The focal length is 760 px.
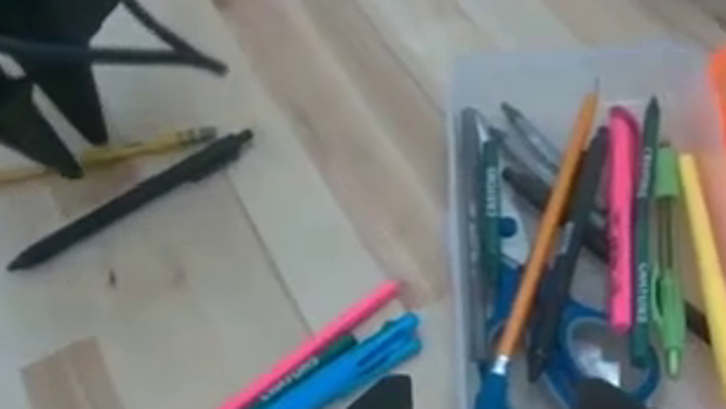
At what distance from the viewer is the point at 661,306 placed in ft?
1.079

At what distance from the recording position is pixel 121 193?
1.412 feet

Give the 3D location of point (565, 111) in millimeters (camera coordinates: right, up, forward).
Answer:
(112, 51, 420)

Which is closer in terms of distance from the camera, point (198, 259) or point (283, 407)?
point (283, 407)

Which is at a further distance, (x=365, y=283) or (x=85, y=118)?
(x=85, y=118)

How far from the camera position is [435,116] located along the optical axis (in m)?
0.436

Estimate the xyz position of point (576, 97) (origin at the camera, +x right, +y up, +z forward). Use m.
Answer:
(0.117, 0.058, 0.417)

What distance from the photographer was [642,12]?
462 millimetres

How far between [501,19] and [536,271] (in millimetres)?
188

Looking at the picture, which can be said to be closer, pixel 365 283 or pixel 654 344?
pixel 654 344

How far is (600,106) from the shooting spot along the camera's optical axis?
1.360 ft

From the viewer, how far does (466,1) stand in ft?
1.588

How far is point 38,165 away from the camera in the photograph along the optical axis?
0.445 meters

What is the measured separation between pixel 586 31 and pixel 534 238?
0.153 meters

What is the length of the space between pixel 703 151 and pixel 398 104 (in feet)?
0.550

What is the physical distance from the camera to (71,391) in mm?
367
